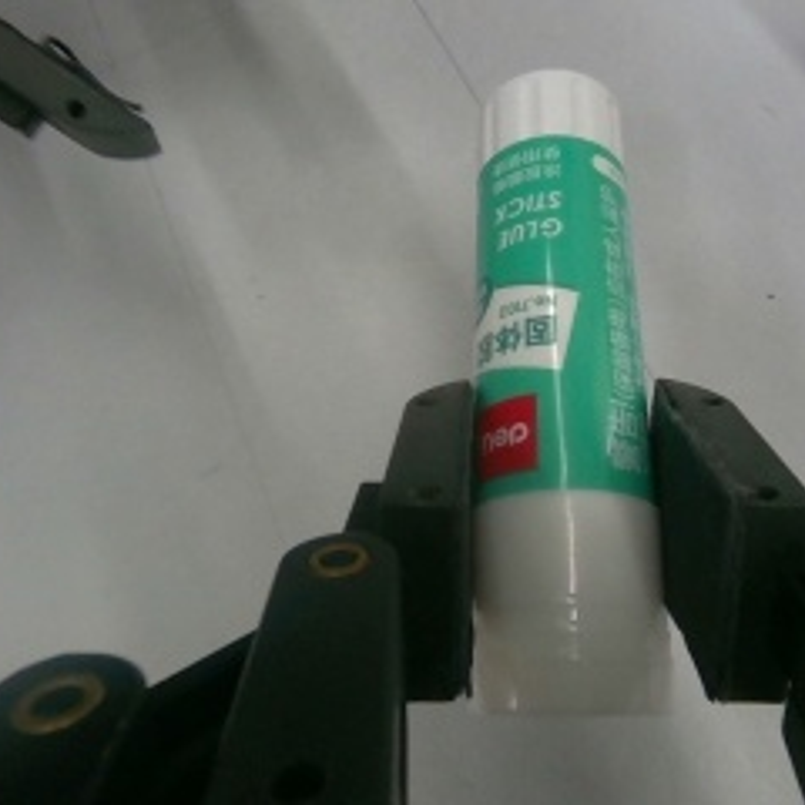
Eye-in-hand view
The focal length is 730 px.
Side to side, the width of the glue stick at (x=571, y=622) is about 2 centimeters.
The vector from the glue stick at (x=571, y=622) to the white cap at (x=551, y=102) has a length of 7 centimeters.
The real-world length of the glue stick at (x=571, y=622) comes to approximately 8 centimeters.
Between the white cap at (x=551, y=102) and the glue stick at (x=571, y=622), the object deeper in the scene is the white cap.
